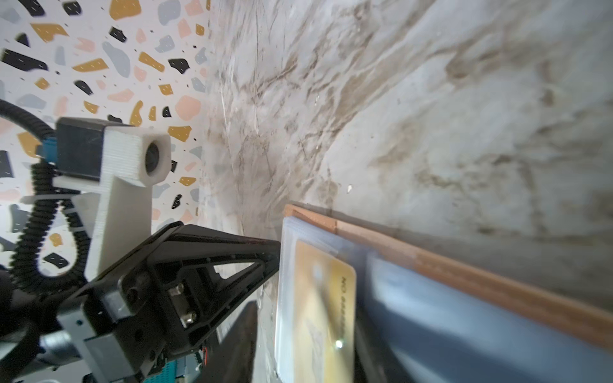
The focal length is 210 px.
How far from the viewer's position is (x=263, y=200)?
201mm

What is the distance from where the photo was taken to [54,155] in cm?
11.8

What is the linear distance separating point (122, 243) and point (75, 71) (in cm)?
54.5

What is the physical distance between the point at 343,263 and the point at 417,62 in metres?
0.079

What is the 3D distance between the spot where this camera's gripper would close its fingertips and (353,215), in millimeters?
48

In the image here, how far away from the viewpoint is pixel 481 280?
0.062 metres

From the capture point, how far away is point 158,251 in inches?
5.24

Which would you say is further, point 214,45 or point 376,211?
point 214,45

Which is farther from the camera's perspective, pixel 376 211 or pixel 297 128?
pixel 297 128

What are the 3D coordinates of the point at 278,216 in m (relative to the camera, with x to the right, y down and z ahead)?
(-0.019, 0.020, 0.173)

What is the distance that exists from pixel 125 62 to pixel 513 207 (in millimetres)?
675

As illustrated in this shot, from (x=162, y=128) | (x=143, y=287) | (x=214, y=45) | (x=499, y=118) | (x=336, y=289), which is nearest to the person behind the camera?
(x=499, y=118)

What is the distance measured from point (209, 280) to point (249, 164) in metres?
0.118

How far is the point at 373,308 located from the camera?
8.3cm

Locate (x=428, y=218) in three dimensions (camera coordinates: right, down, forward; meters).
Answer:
(0.044, 0.009, 0.076)

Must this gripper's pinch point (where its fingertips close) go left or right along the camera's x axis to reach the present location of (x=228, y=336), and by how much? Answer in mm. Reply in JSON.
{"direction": "left", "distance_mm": 24}

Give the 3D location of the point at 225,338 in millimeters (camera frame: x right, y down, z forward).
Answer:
(-26, 47, 72)

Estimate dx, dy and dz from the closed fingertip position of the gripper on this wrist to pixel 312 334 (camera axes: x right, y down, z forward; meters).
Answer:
(0.006, 0.016, 0.012)

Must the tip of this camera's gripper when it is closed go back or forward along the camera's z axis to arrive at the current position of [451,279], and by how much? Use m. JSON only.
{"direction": "back", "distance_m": 0.027}

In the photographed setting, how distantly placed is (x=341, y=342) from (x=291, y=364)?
56 millimetres

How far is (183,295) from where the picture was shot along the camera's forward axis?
0.140 meters

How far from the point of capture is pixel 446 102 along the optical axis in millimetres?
72

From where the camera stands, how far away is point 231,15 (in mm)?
314

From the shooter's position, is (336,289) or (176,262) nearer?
(336,289)

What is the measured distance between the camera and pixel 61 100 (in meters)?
0.448

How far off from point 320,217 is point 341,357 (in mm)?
63

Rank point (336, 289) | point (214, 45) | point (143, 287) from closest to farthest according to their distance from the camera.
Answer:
point (336, 289) → point (143, 287) → point (214, 45)
